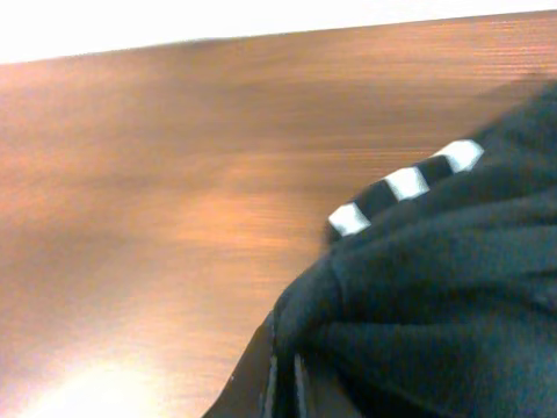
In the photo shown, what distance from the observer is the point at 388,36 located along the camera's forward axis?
0.242 metres

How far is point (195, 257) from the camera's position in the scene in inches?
10.36

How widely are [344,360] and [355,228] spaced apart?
0.076 metres

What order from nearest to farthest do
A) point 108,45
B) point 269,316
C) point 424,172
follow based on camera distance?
1. point 424,172
2. point 269,316
3. point 108,45

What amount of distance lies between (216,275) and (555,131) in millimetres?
221

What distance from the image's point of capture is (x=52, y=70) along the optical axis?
0.334 metres

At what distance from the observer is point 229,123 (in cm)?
27.0

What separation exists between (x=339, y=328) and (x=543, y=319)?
10.5 centimetres

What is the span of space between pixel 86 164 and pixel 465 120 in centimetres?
28.1

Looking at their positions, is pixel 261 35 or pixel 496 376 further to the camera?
pixel 261 35

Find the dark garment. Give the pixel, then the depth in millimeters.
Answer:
(498, 279), 190 millimeters

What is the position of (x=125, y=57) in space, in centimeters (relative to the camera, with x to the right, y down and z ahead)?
(-12.5, -12.5, 31.0)

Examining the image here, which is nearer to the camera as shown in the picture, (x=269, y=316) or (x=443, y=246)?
(x=443, y=246)

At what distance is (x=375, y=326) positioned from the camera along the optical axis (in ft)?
0.704

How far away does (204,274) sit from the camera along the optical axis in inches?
10.21

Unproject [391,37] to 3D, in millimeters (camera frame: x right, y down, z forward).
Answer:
(74, -111, 242)

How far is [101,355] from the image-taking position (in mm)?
276

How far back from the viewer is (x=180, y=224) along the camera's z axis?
0.889 feet
